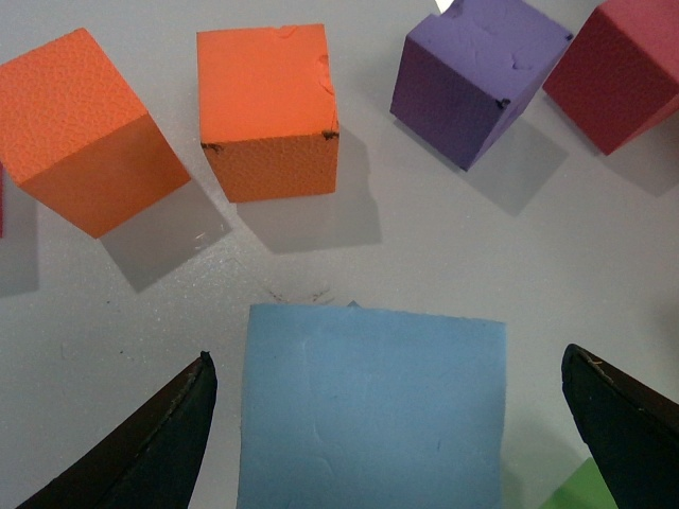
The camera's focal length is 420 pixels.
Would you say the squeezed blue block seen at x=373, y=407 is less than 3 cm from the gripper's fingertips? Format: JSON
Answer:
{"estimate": true}
